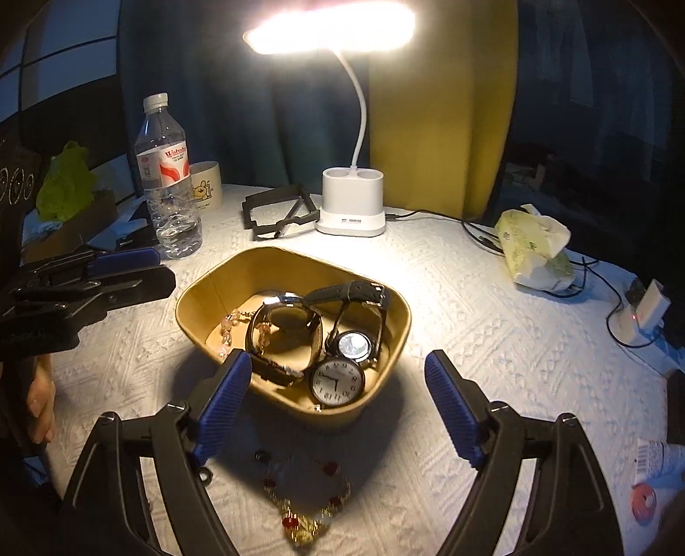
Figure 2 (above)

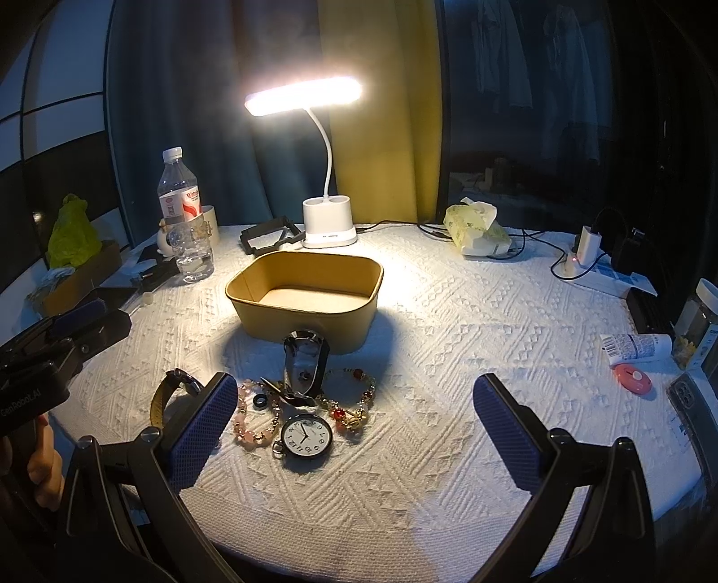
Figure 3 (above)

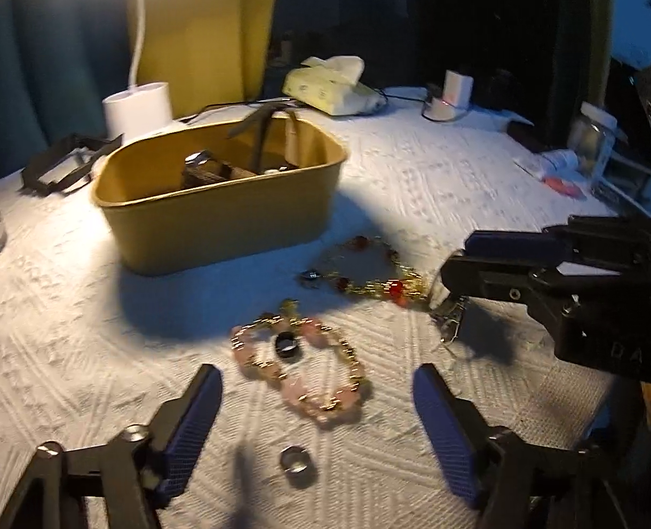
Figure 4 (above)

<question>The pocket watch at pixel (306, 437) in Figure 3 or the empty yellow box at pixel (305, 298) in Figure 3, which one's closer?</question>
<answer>The pocket watch</answer>
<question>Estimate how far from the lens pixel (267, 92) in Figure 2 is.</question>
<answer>37.2 centimetres</answer>
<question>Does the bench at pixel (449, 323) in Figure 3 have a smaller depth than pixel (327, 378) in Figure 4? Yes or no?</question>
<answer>No</answer>
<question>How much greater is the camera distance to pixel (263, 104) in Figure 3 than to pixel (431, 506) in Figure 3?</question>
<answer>15.1 centimetres</answer>
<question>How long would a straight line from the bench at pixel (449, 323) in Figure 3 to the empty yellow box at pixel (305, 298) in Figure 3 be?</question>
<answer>17.7 centimetres</answer>
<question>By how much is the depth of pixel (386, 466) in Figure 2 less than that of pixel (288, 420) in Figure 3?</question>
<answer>5.8 centimetres</answer>
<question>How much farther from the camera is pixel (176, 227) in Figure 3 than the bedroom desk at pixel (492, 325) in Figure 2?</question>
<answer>11.4 centimetres</answer>
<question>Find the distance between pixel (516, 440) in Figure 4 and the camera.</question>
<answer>6.4 centimetres</answer>
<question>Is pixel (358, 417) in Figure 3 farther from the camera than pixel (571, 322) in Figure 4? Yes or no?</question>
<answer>Yes</answer>
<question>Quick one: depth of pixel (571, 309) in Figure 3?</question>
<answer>29.1 centimetres</answer>
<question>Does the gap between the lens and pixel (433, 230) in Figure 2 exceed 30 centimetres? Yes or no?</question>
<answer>Yes</answer>
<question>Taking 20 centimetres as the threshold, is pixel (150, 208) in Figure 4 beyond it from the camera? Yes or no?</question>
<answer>No</answer>
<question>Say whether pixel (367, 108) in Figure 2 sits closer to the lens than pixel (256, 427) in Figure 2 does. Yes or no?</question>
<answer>No</answer>
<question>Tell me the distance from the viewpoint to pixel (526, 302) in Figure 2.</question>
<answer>25.8 centimetres</answer>
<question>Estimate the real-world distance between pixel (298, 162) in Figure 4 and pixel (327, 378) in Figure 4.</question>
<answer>17.9 centimetres</answer>
